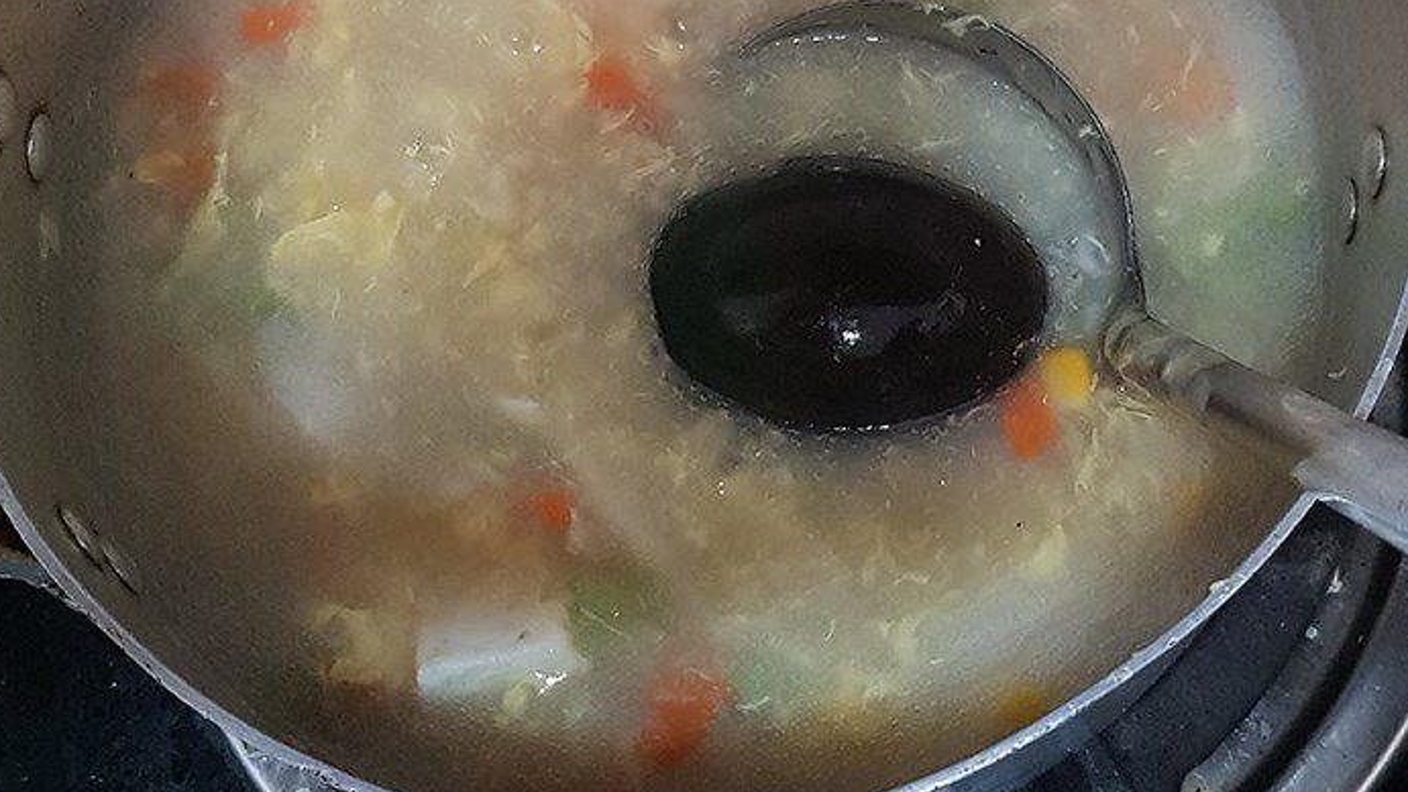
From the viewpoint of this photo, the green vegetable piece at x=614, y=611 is 0.411 metres away.
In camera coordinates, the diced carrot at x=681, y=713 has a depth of 0.406 metres.
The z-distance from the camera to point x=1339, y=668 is 0.417 metres.
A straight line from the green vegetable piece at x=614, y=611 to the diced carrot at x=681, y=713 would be 0.020 metres long.
